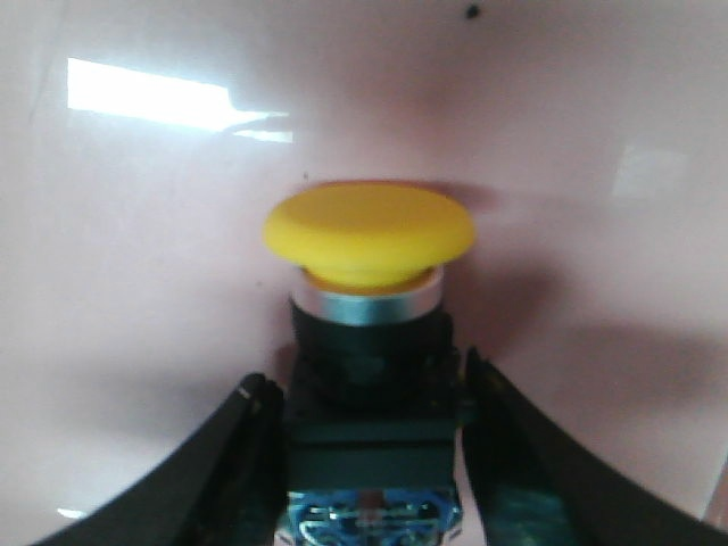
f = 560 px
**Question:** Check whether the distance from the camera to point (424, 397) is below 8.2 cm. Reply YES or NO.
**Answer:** NO

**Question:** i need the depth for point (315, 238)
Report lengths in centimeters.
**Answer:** approximately 9.6 cm

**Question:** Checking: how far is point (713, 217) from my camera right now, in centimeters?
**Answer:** approximately 13.1 cm

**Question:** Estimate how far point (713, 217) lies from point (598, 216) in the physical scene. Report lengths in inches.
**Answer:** approximately 1.1 in

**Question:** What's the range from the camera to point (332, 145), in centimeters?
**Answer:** approximately 12.1 cm

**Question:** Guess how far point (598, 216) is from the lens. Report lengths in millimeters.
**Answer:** approximately 130 mm

